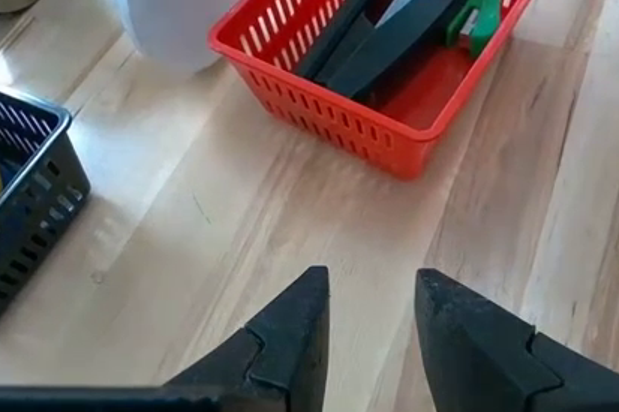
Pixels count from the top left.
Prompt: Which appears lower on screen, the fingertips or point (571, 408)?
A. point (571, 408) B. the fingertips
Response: A

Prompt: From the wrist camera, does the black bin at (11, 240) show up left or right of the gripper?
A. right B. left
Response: B

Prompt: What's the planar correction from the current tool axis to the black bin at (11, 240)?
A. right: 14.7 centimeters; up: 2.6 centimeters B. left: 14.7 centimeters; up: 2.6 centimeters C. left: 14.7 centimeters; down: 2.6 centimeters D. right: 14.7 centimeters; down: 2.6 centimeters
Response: C

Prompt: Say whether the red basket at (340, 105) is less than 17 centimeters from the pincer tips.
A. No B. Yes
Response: B

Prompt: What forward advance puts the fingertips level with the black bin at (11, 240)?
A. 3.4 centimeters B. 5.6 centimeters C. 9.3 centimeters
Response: C

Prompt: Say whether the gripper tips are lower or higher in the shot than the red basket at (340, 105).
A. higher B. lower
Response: B

